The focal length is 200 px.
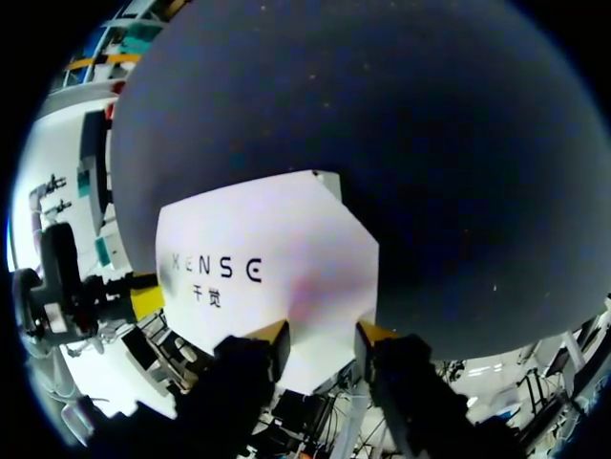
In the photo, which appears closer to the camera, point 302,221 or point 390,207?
point 302,221

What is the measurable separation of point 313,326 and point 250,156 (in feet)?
0.484

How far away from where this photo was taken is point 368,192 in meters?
0.136

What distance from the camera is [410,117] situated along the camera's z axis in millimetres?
106

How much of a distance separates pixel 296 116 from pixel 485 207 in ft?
0.523

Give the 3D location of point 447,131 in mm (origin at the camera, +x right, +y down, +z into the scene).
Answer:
(88, -78, 99)

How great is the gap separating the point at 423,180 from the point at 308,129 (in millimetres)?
92

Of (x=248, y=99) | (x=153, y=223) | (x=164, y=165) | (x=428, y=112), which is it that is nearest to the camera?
(x=428, y=112)

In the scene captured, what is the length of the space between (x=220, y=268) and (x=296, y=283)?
0.061 metres

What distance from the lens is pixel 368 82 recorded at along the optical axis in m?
0.105

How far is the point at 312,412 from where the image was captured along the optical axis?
1.031 m

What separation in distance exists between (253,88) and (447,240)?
8.19 inches

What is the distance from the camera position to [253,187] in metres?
0.119

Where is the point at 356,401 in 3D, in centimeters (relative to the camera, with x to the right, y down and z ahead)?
(18.8, 77.9, 76.5)

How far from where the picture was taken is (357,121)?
0.394 ft

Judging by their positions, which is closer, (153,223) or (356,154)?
(356,154)

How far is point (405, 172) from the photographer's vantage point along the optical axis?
4.79 inches

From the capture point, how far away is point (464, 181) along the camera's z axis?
107mm

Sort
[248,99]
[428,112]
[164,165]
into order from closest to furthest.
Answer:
[428,112] < [248,99] < [164,165]

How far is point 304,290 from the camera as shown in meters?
0.106

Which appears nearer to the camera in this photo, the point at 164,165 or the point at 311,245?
the point at 311,245

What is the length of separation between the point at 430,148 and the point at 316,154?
0.272 feet

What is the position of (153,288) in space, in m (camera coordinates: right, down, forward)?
(-0.161, 0.042, 0.141)
